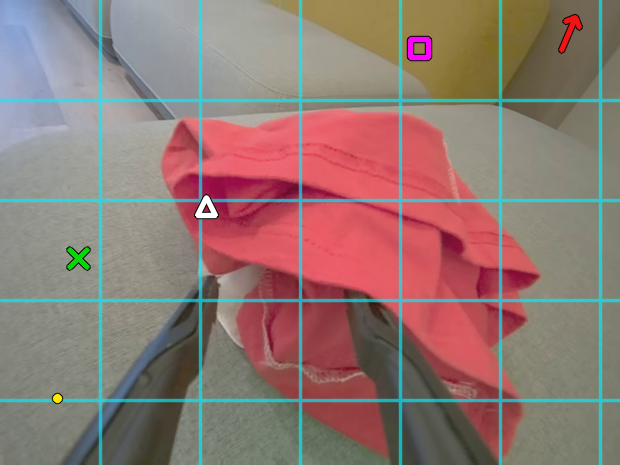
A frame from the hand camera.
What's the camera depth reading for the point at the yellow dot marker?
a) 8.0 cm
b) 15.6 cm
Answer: b
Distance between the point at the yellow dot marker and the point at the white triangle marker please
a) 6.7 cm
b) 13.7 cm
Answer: b
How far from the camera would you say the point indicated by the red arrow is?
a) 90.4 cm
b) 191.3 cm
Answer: a
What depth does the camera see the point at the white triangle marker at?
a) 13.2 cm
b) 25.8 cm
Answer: a
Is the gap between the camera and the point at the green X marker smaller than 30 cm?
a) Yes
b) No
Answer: a
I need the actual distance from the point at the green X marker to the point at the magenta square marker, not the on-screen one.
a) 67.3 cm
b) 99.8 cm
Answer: b
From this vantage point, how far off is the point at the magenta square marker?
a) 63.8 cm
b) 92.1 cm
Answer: b
